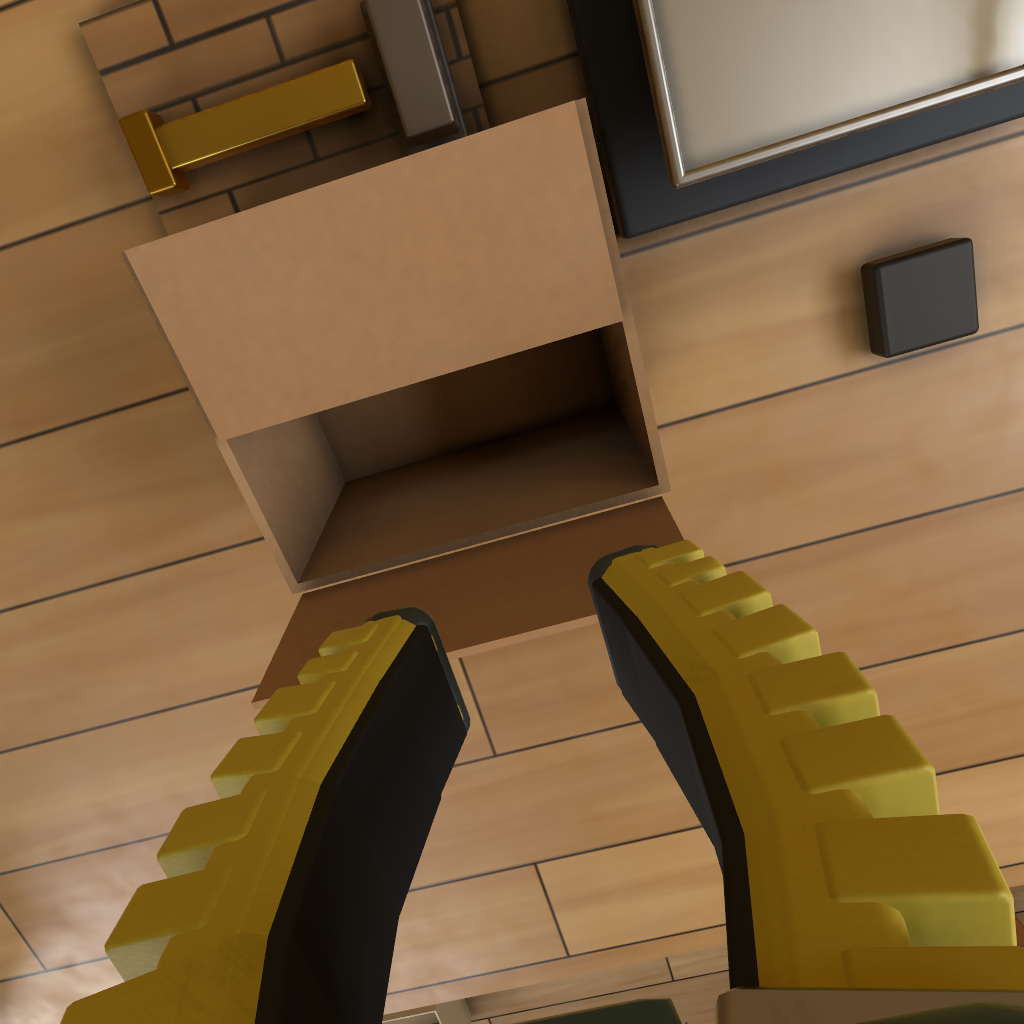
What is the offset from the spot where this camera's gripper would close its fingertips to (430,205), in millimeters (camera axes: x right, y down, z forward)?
(-29, -126, 95)

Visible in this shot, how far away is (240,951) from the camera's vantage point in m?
0.073

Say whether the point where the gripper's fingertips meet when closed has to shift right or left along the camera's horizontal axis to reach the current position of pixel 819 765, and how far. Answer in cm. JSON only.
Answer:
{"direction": "right", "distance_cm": 2.8}

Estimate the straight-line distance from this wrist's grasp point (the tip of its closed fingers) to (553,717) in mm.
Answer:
329

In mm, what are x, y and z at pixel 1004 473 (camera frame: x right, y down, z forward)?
(268, -21, 394)

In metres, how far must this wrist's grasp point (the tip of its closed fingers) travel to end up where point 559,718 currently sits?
0.330

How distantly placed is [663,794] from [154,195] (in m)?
0.438

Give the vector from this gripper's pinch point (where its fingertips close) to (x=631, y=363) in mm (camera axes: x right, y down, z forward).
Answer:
(40, -81, 125)

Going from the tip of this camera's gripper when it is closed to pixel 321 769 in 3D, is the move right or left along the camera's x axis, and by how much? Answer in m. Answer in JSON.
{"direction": "left", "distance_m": 0.029}

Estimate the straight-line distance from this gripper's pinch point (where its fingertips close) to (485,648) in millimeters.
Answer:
95

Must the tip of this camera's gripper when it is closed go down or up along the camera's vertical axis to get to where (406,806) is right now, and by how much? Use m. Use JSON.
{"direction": "down", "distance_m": 0.019}

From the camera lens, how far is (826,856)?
6.3 centimetres

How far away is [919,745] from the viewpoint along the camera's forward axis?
0.455m

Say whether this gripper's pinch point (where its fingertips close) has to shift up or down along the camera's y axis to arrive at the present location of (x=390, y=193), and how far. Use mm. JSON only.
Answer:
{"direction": "up", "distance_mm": 129}

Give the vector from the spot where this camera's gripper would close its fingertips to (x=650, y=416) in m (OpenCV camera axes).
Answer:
(0.049, -0.063, 0.133)

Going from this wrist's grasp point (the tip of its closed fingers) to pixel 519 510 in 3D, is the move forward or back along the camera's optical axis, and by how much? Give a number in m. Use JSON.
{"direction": "forward", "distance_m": 0.161}

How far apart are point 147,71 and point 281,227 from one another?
0.161 metres

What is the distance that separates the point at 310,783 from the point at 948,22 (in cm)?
32.7

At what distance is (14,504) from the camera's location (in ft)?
1.328

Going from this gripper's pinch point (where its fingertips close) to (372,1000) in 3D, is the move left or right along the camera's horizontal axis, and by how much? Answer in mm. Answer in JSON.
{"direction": "left", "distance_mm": 20}
